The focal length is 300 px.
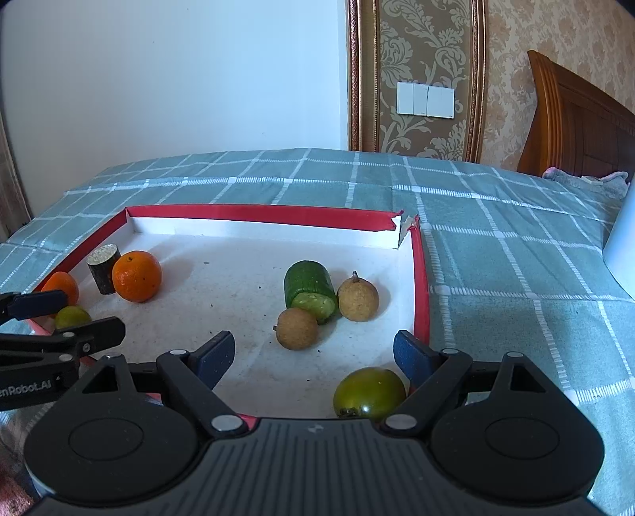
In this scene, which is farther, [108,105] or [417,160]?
[108,105]

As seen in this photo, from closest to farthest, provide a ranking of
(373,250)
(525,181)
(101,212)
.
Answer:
(373,250), (101,212), (525,181)

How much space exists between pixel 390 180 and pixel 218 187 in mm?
251

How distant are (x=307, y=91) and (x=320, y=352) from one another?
0.747 meters

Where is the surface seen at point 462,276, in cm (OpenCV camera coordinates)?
(12.7, 1.0, 23.3)

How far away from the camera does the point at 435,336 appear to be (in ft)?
0.609

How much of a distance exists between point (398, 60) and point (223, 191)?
0.572 m

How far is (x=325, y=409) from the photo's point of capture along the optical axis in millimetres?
148

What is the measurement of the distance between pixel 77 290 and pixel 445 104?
86.9 cm

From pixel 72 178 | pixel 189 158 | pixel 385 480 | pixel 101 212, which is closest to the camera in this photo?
pixel 385 480

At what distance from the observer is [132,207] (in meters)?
0.299

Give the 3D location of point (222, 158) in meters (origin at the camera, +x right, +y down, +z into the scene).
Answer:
(-0.180, -0.206, 0.533)

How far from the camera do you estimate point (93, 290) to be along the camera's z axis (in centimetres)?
22.8

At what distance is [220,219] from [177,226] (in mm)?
56

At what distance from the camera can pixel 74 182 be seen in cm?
75.7

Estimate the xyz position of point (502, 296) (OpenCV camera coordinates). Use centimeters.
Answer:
(15.6, 2.6, 21.1)

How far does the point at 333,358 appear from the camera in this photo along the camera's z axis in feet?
0.575

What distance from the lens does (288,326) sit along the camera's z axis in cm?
17.3

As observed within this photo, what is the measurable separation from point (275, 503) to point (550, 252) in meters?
0.359

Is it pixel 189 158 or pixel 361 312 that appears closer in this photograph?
pixel 361 312

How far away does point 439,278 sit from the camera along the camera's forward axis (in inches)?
9.17

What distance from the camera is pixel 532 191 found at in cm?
40.0

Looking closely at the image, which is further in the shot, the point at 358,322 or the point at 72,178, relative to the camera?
the point at 72,178
